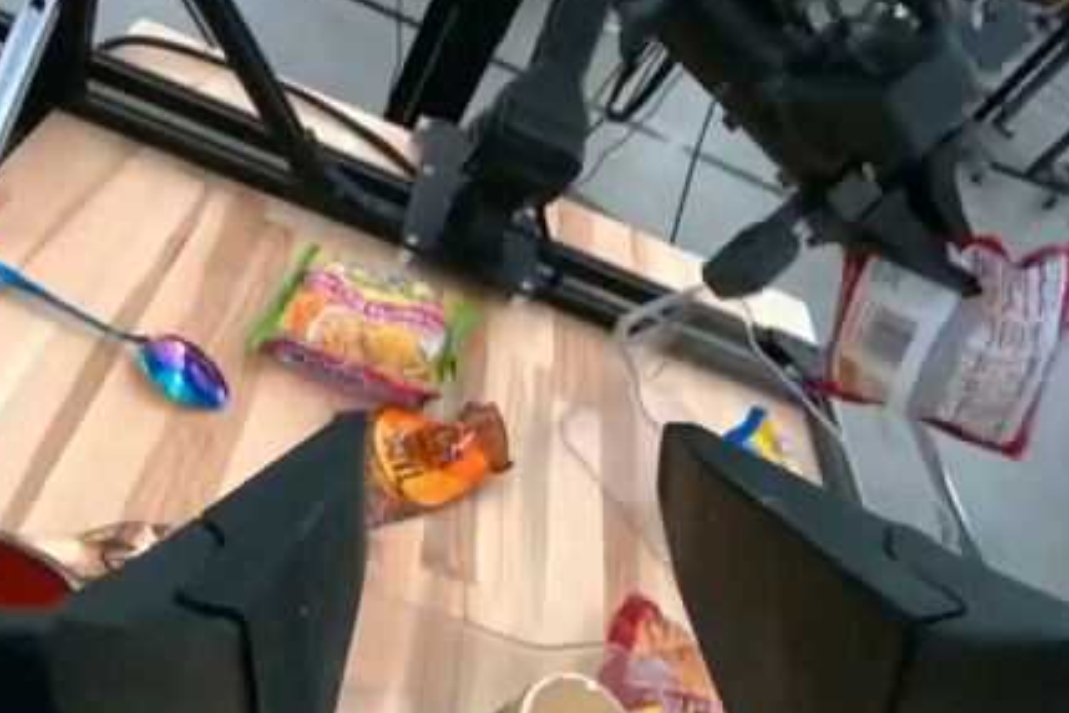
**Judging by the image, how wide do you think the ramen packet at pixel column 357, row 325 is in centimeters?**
The width of the ramen packet at pixel column 357, row 325 is 13.5 cm.

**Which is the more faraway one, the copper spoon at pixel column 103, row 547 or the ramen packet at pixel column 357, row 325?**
Between the copper spoon at pixel column 103, row 547 and the ramen packet at pixel column 357, row 325, the object deeper in the scene is the ramen packet.

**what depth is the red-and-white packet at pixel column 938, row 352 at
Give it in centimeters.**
The distance between the lens and the red-and-white packet at pixel column 938, row 352 is 40.2 cm.

